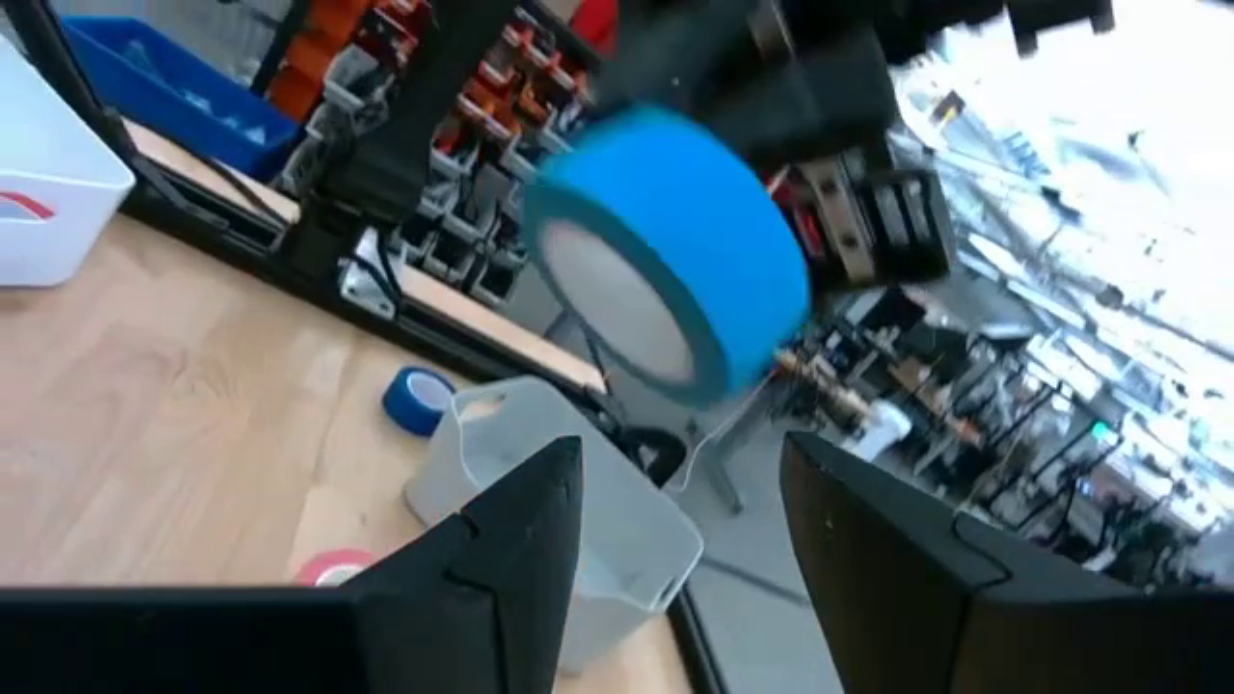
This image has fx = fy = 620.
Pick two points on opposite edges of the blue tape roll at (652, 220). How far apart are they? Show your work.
Real span ≈ 5.4 cm
Opposite edges: (570, 152), (772, 354)
Span in pixels = √((772 - 570)² + (354 - 152)²) = 286 px
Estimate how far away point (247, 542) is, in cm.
33.1
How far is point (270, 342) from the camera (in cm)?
47.1
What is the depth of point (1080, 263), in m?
4.25
